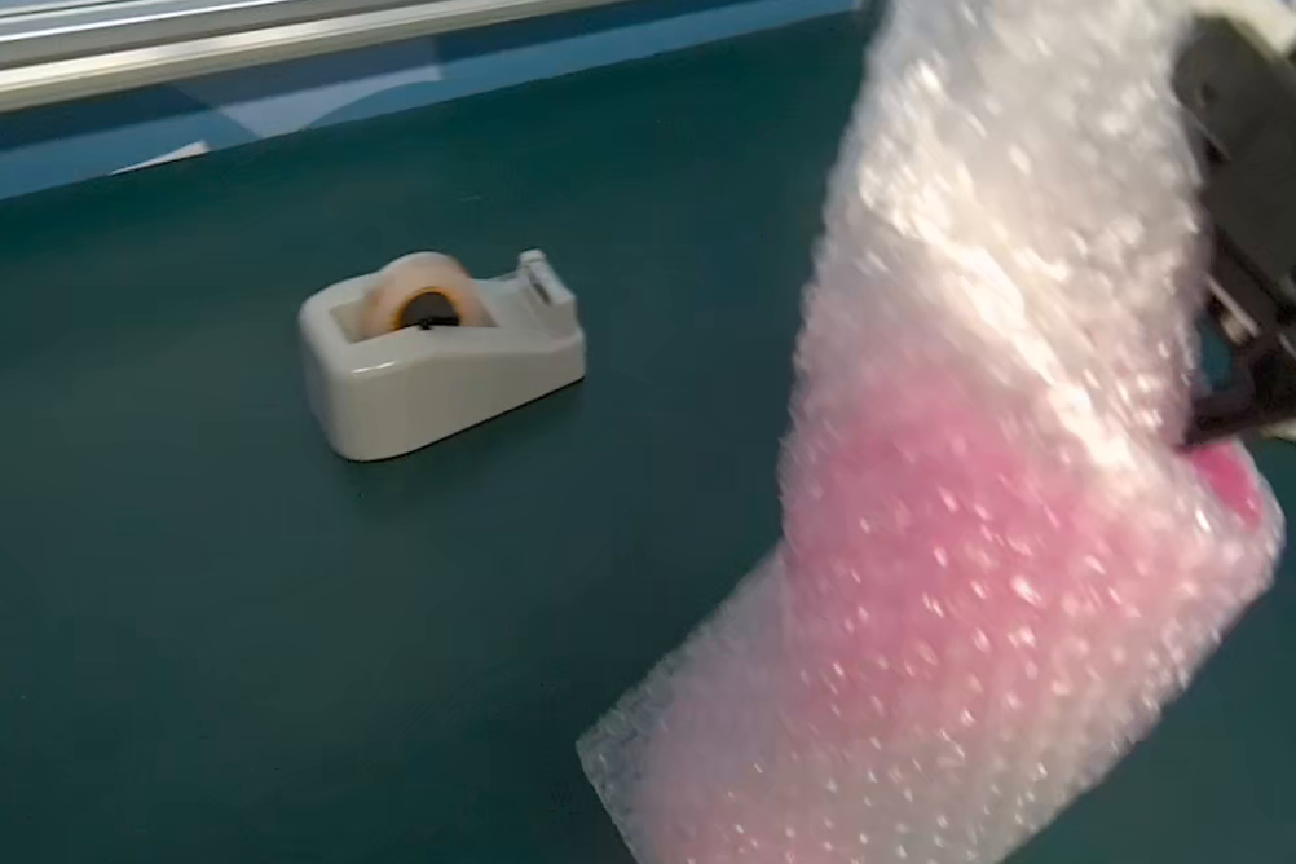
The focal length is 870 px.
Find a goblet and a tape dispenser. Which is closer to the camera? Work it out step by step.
Goblet: at (948, 550), depth ≈ 14.1 cm
Tape dispenser: at (445, 353), depth ≈ 33.8 cm
Comparison: 14.1 < 33.8
Answer: goblet
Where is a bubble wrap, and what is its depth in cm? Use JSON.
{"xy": [1014, 118], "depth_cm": 12.6}
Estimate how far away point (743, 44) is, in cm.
59.0
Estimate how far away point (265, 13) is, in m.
0.42
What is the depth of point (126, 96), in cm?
40.9
